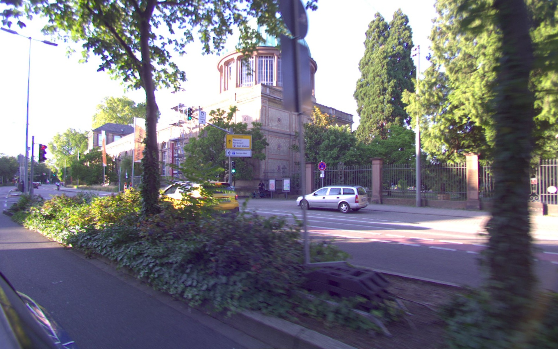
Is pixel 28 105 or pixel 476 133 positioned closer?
pixel 28 105

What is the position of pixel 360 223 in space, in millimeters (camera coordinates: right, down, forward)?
(3550, 1985, 11945)

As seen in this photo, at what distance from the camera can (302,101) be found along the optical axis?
11.4ft

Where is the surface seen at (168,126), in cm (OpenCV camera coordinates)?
(-1567, -673, 4303)

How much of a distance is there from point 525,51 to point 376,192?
62.3 feet

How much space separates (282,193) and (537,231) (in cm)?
1792

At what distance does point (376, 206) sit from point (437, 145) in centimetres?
510

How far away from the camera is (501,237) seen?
8486 millimetres

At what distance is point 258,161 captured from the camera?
90.4 ft

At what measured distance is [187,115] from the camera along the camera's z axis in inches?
1486

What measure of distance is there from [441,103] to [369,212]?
737cm

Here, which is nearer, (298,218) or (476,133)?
(298,218)

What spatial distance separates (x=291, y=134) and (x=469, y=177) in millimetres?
17351

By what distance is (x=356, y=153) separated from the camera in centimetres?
2323

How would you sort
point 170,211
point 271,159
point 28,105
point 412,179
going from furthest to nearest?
1. point 412,179
2. point 271,159
3. point 28,105
4. point 170,211

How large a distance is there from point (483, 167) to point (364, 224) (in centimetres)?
1030

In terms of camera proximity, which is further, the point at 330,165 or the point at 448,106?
the point at 330,165

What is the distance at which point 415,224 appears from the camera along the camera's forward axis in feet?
40.4

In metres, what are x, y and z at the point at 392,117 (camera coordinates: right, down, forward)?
(20.15, -9.27, 49.47)

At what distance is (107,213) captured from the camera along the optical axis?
22.4ft

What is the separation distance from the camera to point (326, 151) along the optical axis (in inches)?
1016

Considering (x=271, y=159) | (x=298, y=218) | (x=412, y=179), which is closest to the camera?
(x=298, y=218)

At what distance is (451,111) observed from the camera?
53.2 feet
